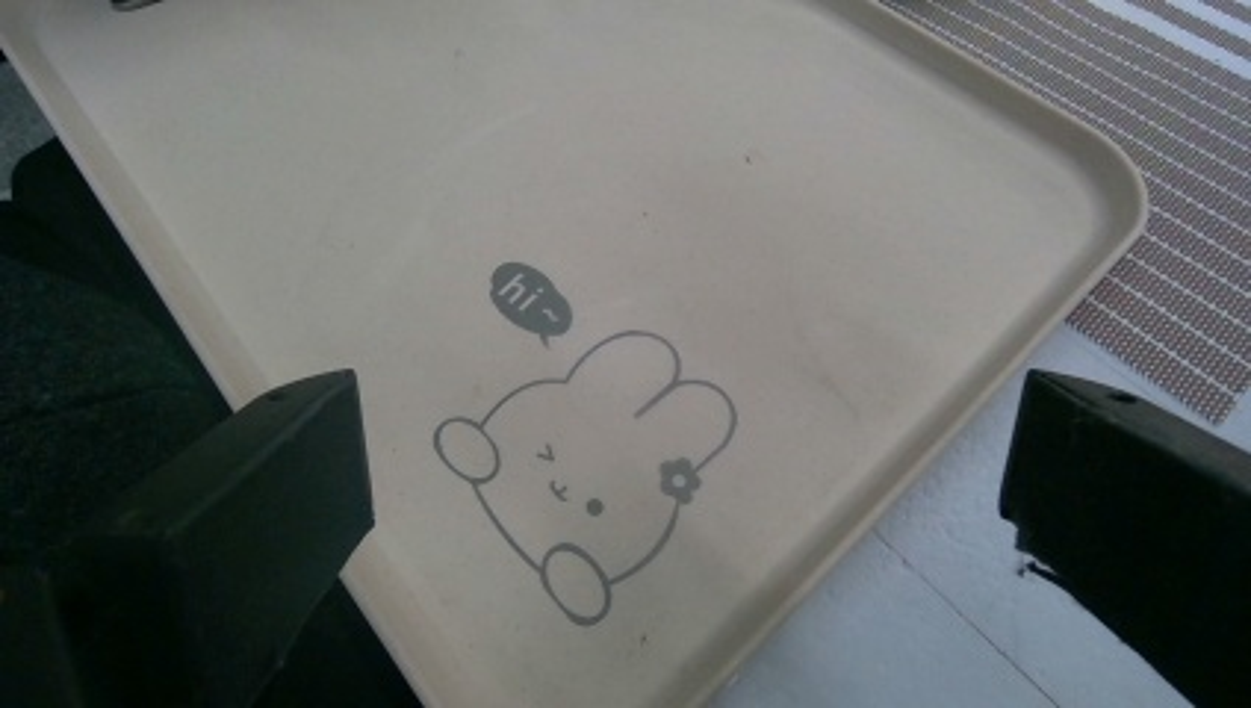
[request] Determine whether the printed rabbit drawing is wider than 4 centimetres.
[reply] Yep.
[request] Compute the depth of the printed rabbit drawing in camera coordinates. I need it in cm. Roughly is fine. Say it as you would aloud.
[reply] Seventeen centimetres.
